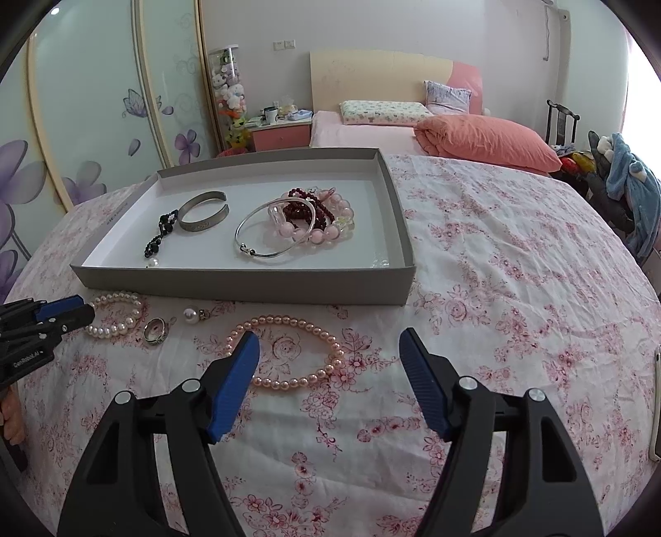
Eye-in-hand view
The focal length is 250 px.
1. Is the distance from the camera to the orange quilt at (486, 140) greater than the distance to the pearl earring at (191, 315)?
Yes
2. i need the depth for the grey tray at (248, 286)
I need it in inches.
6.0 inches or so.
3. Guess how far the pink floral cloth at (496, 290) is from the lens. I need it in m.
The camera is 0.165 meters from the pink floral cloth at (496, 290).
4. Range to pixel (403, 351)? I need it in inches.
Pixel (403, 351) sits about 4.2 inches away.
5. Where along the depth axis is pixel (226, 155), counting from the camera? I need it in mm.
Its depth is about 1773 millimeters.
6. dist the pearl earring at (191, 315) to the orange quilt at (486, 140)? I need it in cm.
Roughly 119.5 centimeters.
